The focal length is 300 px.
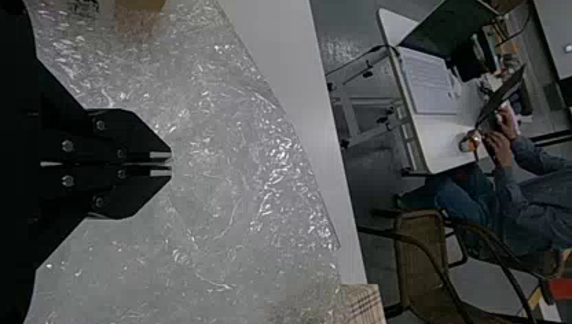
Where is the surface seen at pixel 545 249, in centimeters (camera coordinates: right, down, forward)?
(124.8, 42.1, 140.8)

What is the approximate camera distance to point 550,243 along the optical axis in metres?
1.369

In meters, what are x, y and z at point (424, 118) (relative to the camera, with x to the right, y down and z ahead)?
(0.465, -0.146, 0.995)

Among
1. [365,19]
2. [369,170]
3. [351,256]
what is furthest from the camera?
[365,19]

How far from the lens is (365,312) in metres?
0.342

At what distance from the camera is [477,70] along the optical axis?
1.263 metres

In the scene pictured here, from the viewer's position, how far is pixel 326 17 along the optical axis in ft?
6.672

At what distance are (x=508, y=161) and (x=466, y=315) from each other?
749 mm

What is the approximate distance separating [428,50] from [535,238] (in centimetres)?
107.0

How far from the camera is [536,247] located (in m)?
1.416

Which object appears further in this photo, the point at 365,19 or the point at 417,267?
the point at 365,19

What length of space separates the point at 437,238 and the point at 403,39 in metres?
0.947

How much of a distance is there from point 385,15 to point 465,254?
4.343 ft

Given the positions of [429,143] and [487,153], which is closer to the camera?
[429,143]

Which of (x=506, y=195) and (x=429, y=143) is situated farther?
(x=506, y=195)

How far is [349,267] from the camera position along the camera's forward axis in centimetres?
47.5

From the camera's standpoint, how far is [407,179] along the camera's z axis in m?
2.167

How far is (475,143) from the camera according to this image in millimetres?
1097

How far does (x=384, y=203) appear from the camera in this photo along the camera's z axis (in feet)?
6.361

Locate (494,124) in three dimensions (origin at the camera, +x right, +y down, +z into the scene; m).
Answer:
(1.054, -0.192, 1.484)

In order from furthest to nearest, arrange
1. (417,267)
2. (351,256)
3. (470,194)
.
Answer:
1. (470,194)
2. (417,267)
3. (351,256)

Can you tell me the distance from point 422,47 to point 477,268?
7.410 ft

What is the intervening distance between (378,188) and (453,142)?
0.886m
